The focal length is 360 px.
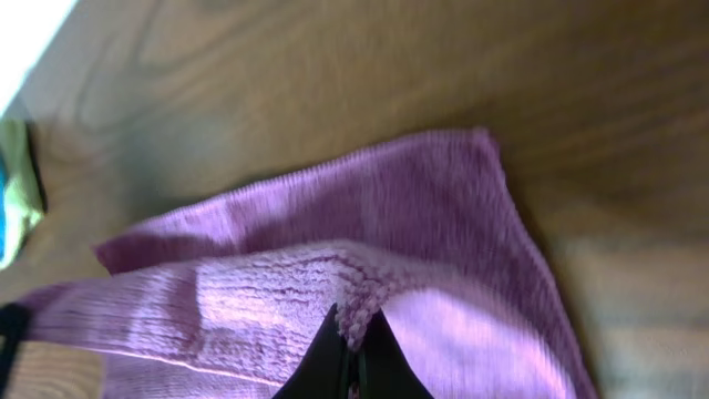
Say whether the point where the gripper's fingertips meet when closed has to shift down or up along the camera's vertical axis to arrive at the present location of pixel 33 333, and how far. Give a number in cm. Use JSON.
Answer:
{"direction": "down", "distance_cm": 4.5}

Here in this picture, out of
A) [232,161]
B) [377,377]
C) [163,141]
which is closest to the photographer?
[377,377]

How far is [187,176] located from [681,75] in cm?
24.6

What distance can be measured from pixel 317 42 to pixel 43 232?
39.9cm

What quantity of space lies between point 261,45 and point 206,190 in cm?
9.5

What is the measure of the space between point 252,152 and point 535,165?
0.474 feet

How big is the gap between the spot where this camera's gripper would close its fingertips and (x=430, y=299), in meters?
0.054

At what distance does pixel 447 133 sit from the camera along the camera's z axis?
0.468ft

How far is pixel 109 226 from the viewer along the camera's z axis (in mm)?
303

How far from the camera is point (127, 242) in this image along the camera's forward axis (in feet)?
0.856

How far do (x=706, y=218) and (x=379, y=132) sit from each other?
0.112m

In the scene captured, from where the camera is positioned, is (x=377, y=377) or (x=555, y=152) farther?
(x=555, y=152)

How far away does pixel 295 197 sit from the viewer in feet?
0.596

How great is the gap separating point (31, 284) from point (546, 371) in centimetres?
53.4

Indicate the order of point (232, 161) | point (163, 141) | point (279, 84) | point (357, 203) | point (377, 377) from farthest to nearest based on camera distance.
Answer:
point (163, 141) > point (232, 161) > point (279, 84) > point (357, 203) > point (377, 377)

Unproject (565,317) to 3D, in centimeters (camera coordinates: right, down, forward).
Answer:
(7.4, 4.1, 12.2)

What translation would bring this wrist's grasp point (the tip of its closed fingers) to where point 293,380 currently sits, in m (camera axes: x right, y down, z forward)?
(-0.010, -0.004, -0.035)

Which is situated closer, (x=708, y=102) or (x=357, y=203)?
(x=708, y=102)

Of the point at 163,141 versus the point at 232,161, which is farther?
the point at 163,141

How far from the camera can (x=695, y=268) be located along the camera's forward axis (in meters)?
0.105

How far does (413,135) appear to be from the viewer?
0.150m

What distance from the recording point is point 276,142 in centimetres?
19.3

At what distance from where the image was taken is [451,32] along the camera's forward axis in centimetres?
14.0

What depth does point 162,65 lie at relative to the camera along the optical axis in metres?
0.248

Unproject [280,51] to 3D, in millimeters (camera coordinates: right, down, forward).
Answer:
(-37, -77, 188)

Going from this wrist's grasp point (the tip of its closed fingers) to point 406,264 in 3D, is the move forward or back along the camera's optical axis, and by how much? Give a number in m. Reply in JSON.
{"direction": "forward", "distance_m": 0.052}

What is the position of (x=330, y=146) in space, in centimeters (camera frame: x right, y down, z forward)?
(-1.0, -2.5, 17.4)
